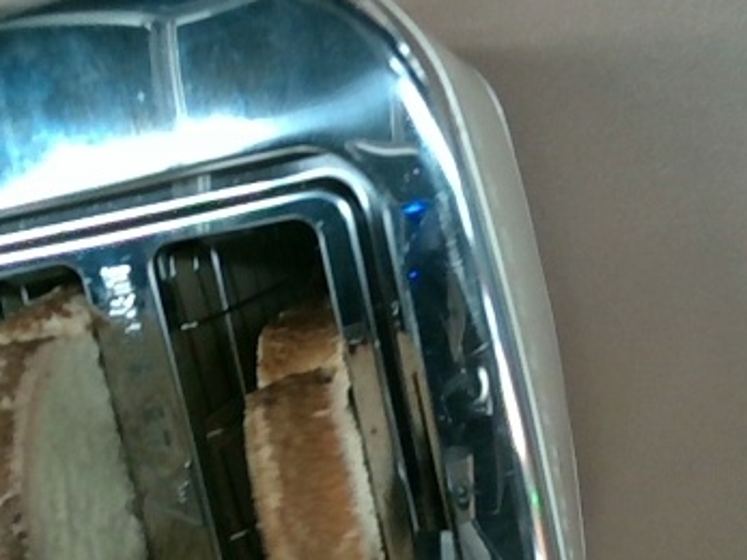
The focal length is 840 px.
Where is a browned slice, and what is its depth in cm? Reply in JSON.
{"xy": [323, 556], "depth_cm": 13.6}
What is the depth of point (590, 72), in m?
0.33
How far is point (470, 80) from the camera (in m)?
0.33
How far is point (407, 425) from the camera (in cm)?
16.9
